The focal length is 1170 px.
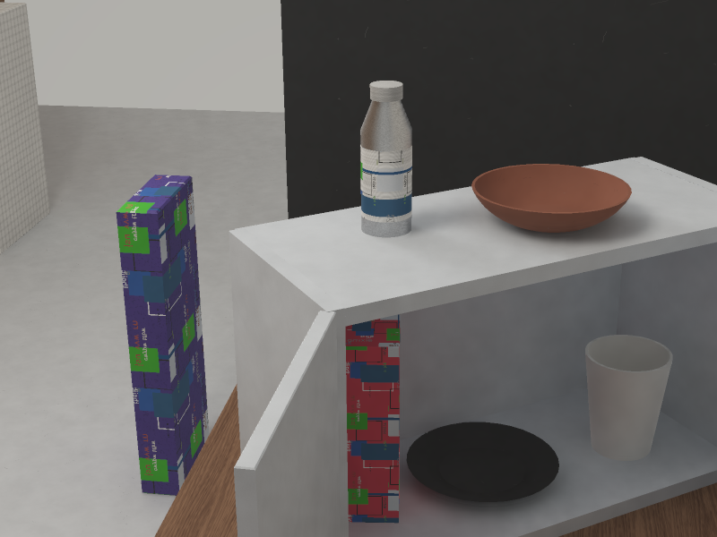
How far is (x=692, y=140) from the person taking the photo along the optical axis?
163.8cm

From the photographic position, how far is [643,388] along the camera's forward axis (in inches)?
47.80

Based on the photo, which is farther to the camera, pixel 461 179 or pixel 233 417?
pixel 461 179

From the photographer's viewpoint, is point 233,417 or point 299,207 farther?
point 299,207

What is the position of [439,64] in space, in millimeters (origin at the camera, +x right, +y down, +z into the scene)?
(114, -287, 1653)

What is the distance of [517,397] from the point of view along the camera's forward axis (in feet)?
4.482

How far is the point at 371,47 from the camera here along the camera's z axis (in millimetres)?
1659

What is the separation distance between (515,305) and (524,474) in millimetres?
196

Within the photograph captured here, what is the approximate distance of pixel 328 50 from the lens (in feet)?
5.478

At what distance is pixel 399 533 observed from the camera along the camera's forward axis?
1.139 m

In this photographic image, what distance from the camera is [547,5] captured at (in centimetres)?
159.9

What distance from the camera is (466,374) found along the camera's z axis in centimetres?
131.8

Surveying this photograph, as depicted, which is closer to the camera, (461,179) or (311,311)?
(311,311)

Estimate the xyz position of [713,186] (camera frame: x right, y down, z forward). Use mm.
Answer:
(372, -86, 1228)

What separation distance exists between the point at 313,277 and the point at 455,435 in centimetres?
36.1

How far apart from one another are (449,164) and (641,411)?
588mm

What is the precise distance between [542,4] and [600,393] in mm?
612
